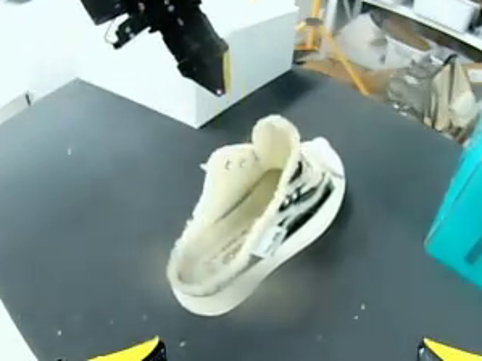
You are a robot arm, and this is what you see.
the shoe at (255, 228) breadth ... 12.6cm.
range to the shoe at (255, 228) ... 30.7cm.
